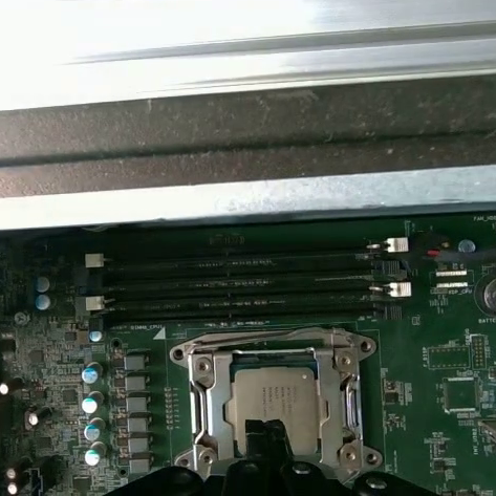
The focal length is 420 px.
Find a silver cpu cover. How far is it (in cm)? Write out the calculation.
Pixel: (297, 378)
Endpoints: (192, 410), (360, 402)
Apparent size = √((360 - 192)² + (410 - 402)²) = 168 px
Actual size ≈ 8.1 cm
Depth = focal length · actual size / apparent size = 420 · 8.1 / 168 = 20.2 cm
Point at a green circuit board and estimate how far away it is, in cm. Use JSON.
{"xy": [453, 365], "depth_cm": 20.4}
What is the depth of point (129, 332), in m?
0.213
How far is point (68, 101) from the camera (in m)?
0.067
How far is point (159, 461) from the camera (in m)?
0.211
